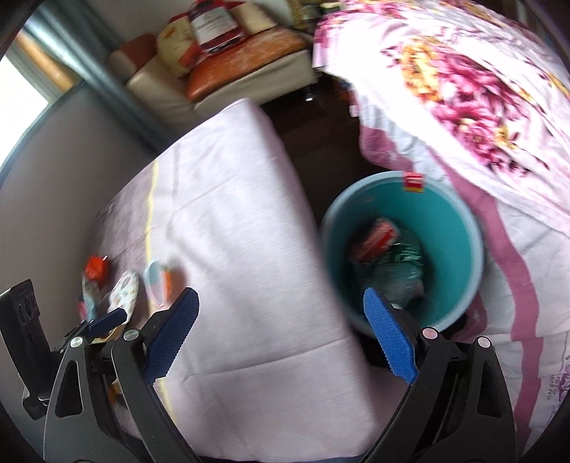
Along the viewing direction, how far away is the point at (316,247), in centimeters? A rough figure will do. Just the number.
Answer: 24
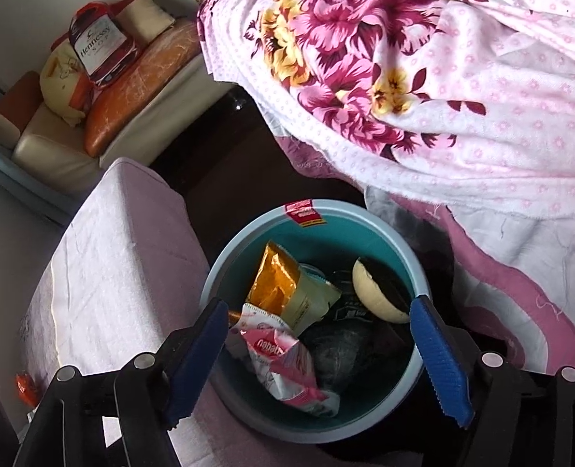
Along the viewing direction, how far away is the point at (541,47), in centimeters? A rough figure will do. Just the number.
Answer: 10
